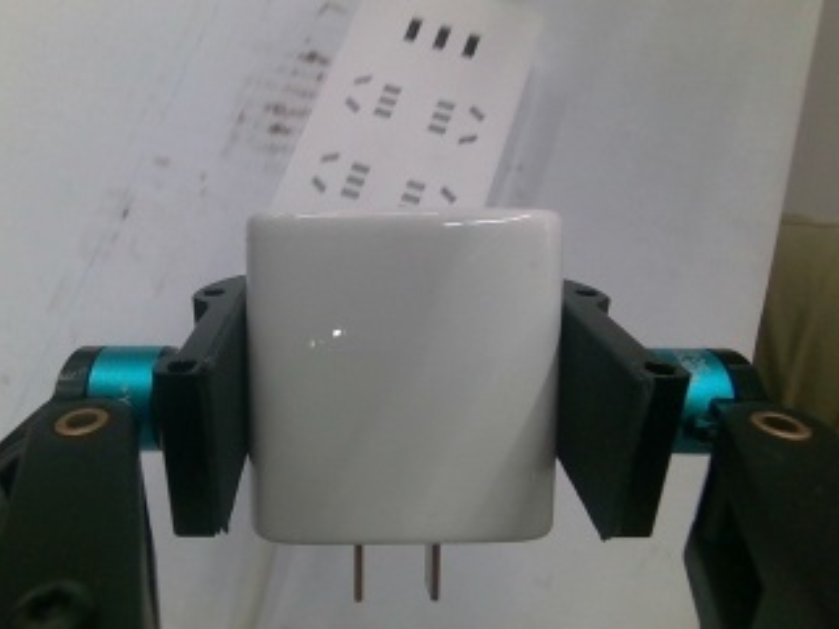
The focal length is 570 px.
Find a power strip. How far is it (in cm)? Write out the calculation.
Position in the image: (410, 121)
Opposite edges: (326, 81), (505, 140)
Size in pixels = √((505 − 326)² + (140 − 81)²) = 188 px
Actual size ≈ 8.4 cm
Distance from the camera = focal length × actual size ÷ size in pixels = 570 × 8.4 ÷ 188 = 25.5 cm
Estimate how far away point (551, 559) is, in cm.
22.7
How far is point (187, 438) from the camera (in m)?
0.076
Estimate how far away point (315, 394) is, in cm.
8.8
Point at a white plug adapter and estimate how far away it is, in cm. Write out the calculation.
Position in the image: (402, 302)
Opposite edges: (403, 213), (403, 541)
Size in pixels = 541 − 213 = 328 px
Actual size ≈ 5.2 cm
Distance from the camera = focal length × actual size ÷ size in pixels = 570 × 5.2 ÷ 328 = 9.0 cm
